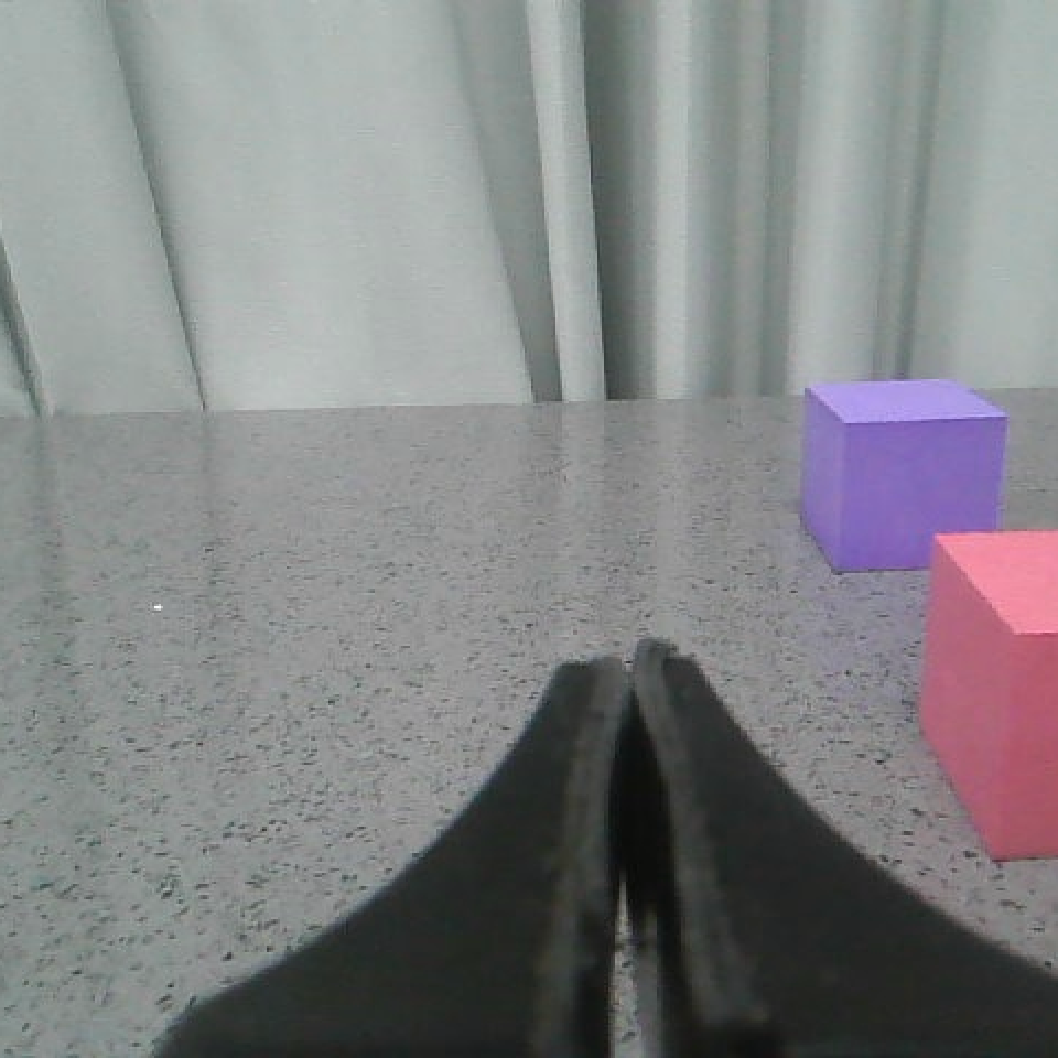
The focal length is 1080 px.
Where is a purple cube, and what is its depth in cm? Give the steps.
Pixel: (902, 457)
Endpoints: (803, 474), (1001, 474)
Apparent size = 1001 − 803 = 198 px
Actual size ≈ 7.9 cm
Depth = focal length × actual size ÷ apparent size = 1080 × 7.9 ÷ 198 = 43.1 cm
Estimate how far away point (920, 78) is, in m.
0.643
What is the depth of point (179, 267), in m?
0.636
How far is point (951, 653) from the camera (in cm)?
27.9
